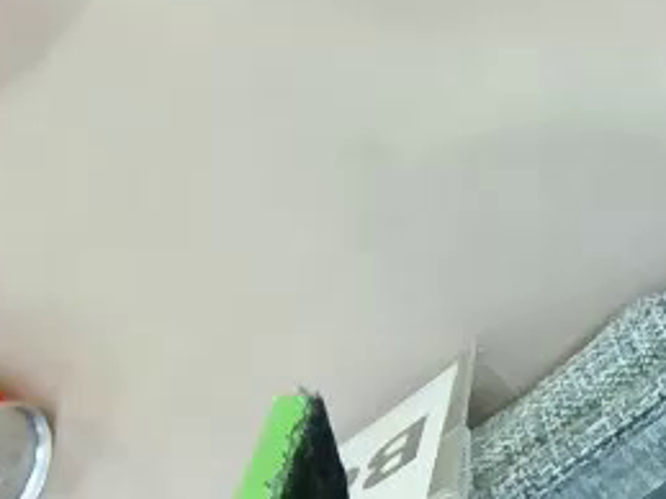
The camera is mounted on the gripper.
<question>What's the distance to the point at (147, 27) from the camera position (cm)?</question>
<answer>Somewhere near 28.6 centimetres.</answer>
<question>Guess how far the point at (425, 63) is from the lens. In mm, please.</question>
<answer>253 millimetres, roughly.</answer>
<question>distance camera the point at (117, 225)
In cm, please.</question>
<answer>Looks like 29.1 centimetres.</answer>
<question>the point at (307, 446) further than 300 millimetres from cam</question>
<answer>no</answer>
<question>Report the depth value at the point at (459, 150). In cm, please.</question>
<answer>It's about 25.1 centimetres away.</answer>
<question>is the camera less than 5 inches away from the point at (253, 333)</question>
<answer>no</answer>
